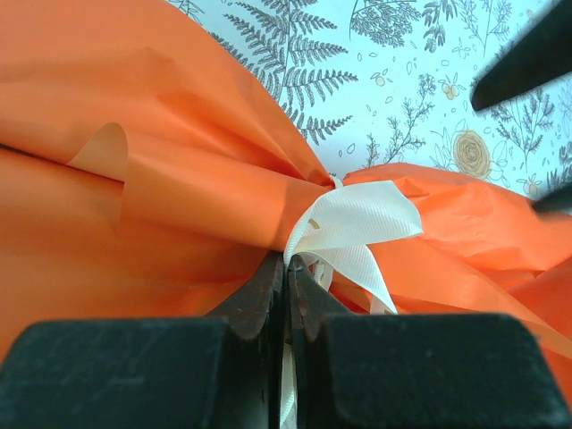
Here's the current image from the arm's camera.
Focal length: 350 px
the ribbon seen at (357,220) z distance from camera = 12 centimeters
